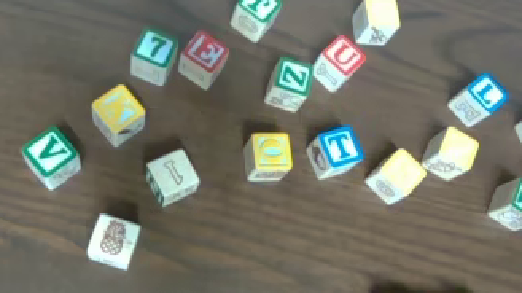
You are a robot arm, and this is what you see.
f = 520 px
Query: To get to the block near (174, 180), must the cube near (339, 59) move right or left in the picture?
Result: left
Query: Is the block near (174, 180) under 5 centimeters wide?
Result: yes
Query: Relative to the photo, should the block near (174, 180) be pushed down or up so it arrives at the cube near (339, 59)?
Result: up
